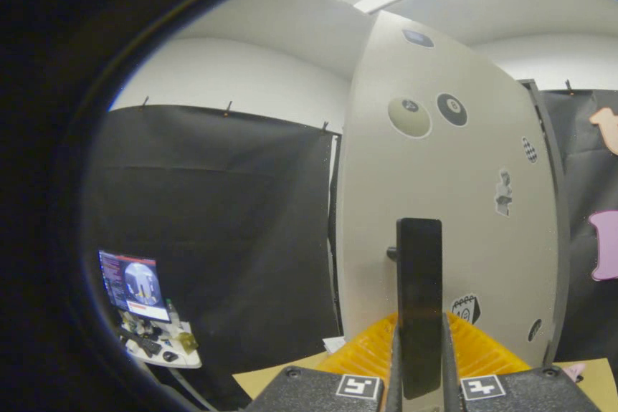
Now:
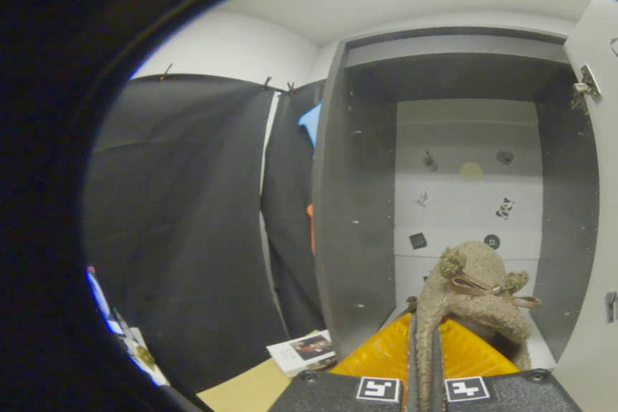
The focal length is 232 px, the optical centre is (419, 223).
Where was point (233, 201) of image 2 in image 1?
[304, 227]
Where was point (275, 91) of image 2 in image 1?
[333, 135]
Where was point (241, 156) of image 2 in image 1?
[310, 190]
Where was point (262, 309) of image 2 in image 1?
[322, 317]
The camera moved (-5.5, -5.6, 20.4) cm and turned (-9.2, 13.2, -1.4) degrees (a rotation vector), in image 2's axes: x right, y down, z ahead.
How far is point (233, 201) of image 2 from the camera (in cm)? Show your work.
Match in image 1: (304, 227)
Lens distortion: too large to triangulate
Estimated depth ~ 73.4 cm
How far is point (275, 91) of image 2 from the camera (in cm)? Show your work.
Match in image 1: (333, 135)
Lens distortion: too large to triangulate
Estimated depth ~ 80.4 cm
